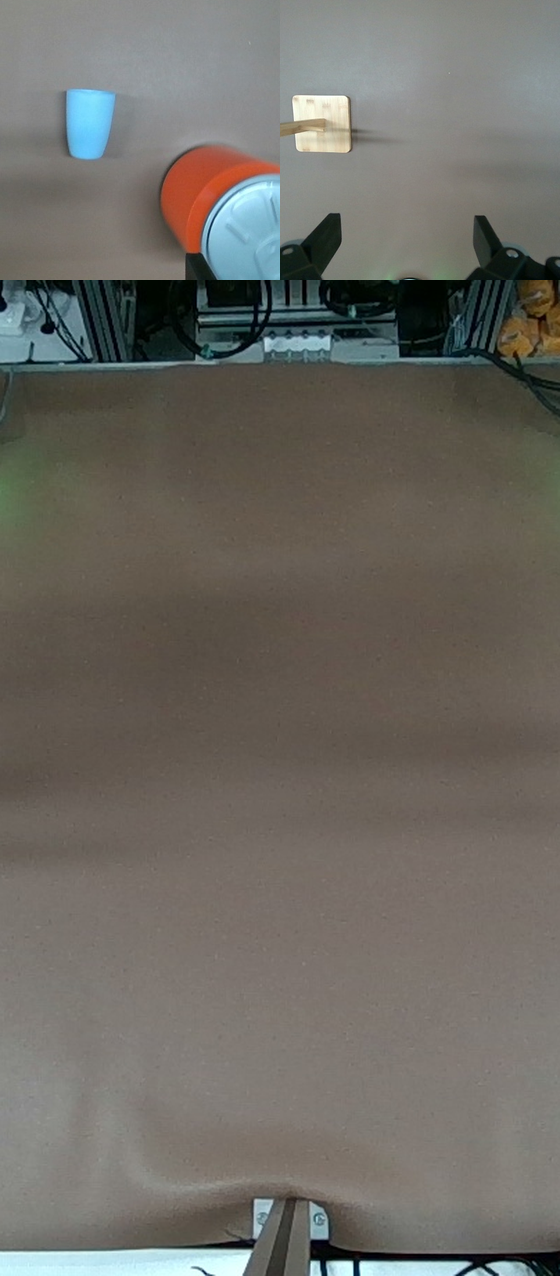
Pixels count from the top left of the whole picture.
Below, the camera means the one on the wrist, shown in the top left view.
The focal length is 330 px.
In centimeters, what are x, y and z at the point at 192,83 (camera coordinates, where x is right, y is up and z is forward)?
(8.9, 9.8, 57.8)

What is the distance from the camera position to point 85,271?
594 millimetres

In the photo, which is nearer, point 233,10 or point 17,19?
point 17,19

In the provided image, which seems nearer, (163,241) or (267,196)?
(267,196)

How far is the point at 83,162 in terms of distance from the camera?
0.571 m

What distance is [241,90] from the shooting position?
0.590 meters

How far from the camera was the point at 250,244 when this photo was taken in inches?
15.64

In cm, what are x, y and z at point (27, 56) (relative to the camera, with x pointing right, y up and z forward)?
(-18.9, 14.0, 53.9)

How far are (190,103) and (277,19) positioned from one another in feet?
0.677

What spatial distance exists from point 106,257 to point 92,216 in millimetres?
81

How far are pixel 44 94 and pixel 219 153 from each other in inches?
11.85

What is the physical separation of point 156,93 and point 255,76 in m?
0.175

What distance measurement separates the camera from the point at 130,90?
0.567 meters

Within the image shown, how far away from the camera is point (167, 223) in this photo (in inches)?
23.74

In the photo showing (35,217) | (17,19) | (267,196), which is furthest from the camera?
(35,217)

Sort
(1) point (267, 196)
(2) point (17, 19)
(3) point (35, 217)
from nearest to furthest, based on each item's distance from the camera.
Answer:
(1) point (267, 196)
(2) point (17, 19)
(3) point (35, 217)

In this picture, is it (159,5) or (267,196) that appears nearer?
(267,196)

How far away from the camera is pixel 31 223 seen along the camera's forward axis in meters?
0.572

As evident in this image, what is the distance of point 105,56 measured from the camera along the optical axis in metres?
0.555

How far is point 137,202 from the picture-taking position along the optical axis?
59.1 centimetres

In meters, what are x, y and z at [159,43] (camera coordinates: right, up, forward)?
(0.032, 0.164, 0.563)

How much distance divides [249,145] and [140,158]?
19.6cm

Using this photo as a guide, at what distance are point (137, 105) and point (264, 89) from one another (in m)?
0.223
